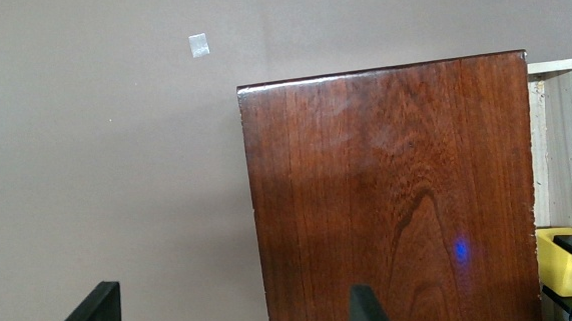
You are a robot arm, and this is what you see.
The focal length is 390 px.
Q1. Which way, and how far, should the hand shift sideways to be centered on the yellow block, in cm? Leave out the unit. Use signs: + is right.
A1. 30.9

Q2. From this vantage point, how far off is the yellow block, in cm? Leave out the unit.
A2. 38.8

